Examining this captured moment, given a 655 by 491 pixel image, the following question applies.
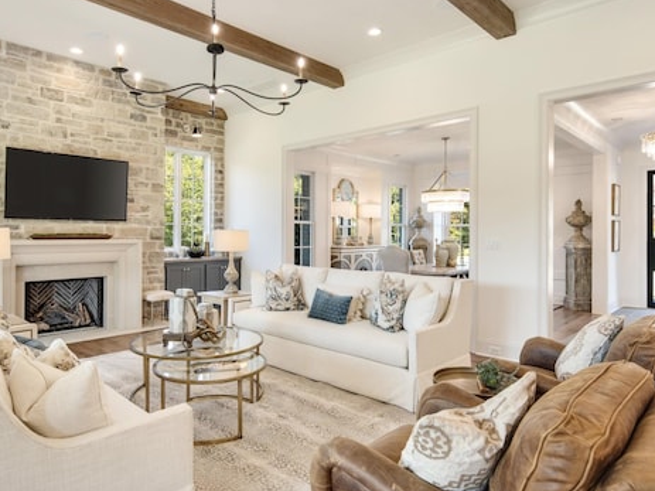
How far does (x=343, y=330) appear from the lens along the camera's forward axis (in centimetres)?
386

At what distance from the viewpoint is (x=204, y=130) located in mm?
7373

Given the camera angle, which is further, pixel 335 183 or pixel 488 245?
pixel 335 183

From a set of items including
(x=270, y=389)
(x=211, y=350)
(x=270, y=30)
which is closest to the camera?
(x=211, y=350)

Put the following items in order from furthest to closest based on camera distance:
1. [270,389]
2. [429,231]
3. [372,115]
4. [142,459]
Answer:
[429,231] → [372,115] → [270,389] → [142,459]

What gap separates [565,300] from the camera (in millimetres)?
8231

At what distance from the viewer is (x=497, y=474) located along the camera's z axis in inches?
47.6

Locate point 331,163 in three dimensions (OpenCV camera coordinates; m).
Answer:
(0.07, -1.53, 8.73)

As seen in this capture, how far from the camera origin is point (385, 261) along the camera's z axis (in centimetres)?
727

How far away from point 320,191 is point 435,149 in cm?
239

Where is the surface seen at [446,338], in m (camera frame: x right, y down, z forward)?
(0.92, 0.73, 3.67)

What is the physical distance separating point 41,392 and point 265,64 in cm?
430

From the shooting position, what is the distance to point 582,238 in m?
8.09

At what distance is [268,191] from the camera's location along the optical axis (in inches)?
274

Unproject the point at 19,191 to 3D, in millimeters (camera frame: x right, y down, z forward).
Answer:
(-3427, -597, 5027)

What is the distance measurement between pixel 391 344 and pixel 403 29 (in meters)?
3.14

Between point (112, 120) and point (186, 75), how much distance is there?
1.11m

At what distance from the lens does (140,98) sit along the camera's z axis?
6.20 metres

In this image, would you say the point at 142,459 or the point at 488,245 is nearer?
the point at 142,459

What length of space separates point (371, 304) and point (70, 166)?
3.94 m

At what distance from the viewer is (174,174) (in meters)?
7.14

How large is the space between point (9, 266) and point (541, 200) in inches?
215

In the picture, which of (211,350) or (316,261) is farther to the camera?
(316,261)
